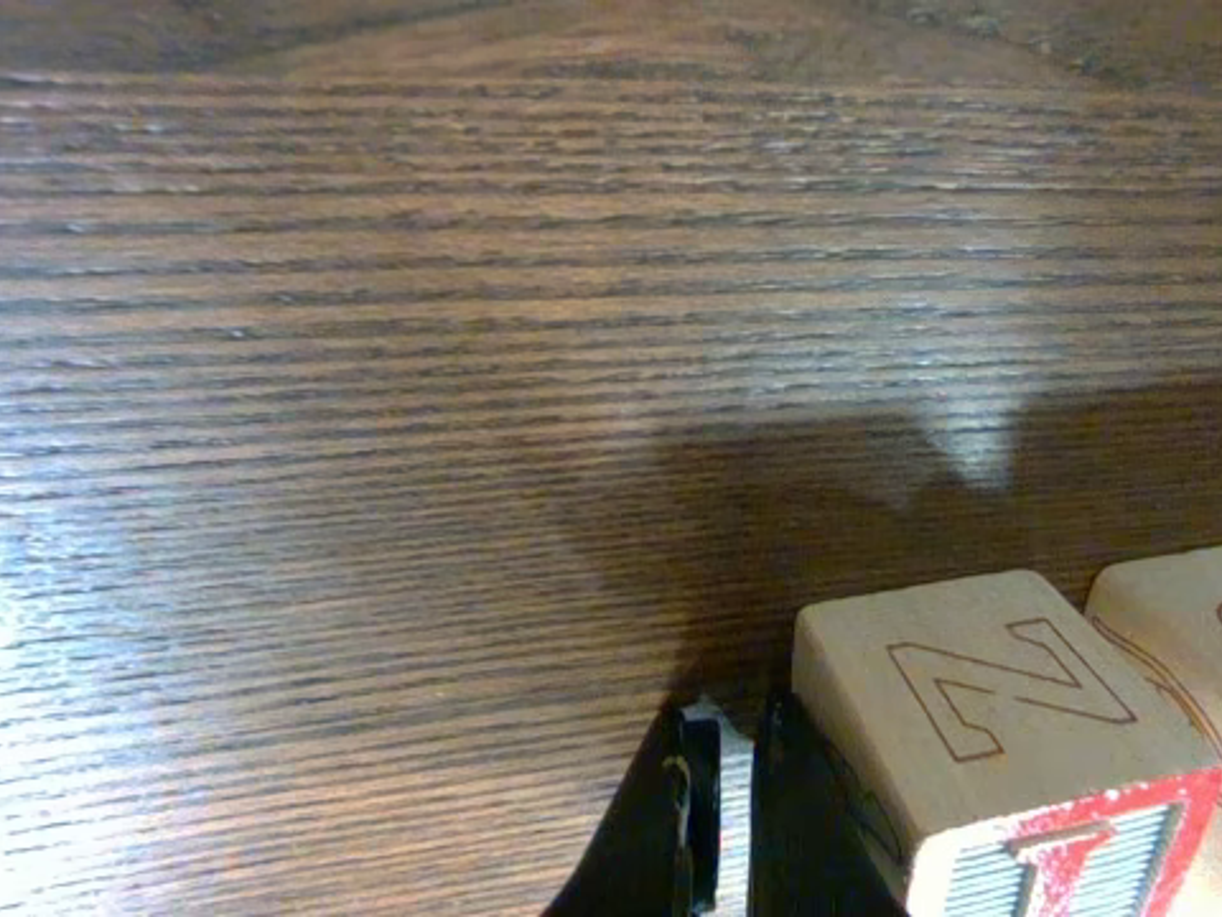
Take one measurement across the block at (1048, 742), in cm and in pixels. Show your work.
Real size ≈ 3.4 cm
Edge pixels: (835, 748), (1201, 739)
Apparent size = √((1201 - 835)² + (748 - 739)²) = 366 px
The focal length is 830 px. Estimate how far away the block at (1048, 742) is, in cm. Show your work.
Distance = focal length · real size / apparent size = 830 · 3.4 / 366 = 7.7 cm
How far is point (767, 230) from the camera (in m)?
0.072
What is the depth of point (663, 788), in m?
0.072
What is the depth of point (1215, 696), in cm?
8.3
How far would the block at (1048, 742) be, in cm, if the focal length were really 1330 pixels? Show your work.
Distance = focal length · real size / apparent size = 1330 · 3.4 / 366 = 12.4 cm
